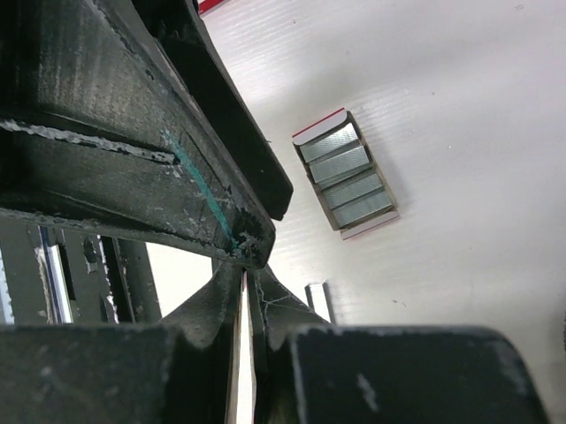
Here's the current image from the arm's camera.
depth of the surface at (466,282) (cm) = 23.8
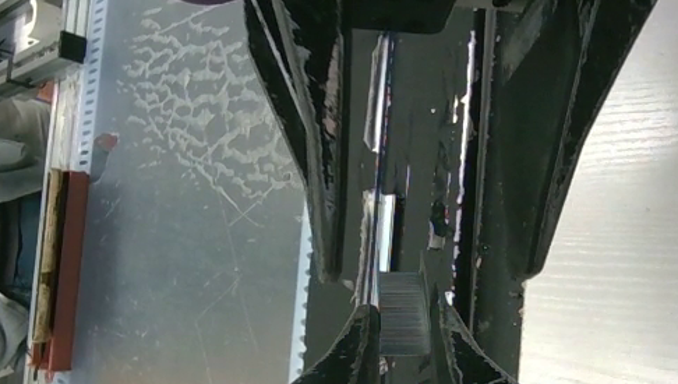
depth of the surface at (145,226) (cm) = 56.0
